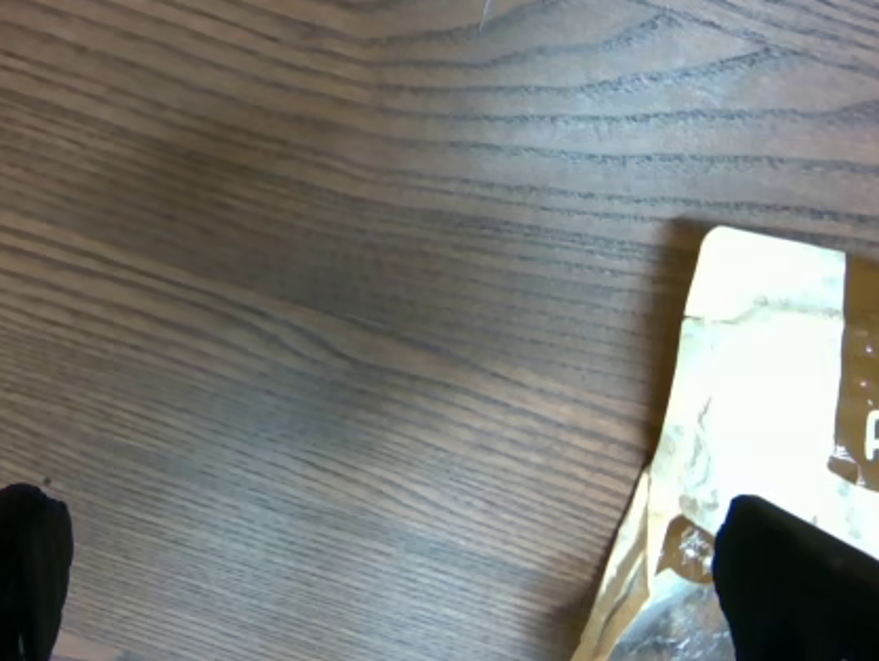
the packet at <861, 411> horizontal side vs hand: right
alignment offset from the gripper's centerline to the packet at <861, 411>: right by 13.4 cm, down by 4.4 cm
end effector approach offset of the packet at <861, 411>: 8.5 cm
